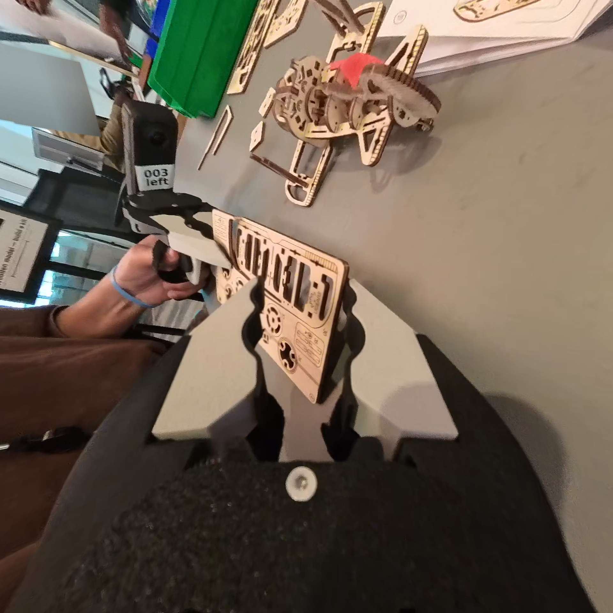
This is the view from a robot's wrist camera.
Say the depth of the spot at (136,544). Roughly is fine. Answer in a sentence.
Measured from the camera, the spot at (136,544) is 4 cm away.
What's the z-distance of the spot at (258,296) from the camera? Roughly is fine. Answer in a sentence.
The range from the camera to the spot at (258,296) is 12 cm.
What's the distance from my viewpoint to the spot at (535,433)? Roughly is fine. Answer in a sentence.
The z-distance from the camera to the spot at (535,433) is 9 cm.
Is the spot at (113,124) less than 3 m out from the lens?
Yes.
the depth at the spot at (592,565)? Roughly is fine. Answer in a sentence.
Looking through the camera, the spot at (592,565) is about 7 cm away.
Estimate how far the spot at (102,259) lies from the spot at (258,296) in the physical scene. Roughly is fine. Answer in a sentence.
Between the spot at (258,296) and the spot at (102,259), the distance is 495 cm.
